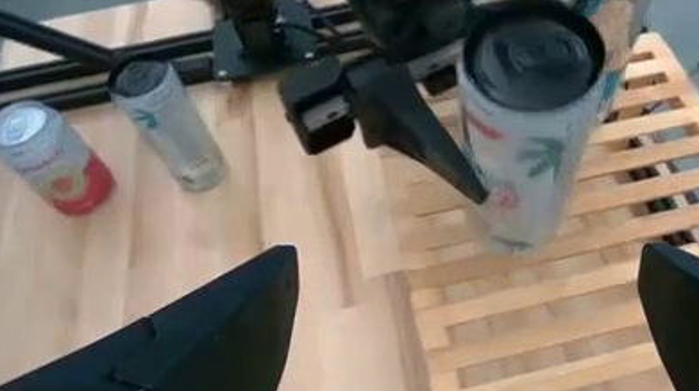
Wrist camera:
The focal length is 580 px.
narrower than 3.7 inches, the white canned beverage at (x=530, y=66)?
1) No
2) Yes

2) Yes

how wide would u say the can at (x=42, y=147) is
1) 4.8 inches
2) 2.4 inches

2) 2.4 inches

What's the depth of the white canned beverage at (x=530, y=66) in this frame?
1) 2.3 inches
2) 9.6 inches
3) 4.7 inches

2) 9.6 inches

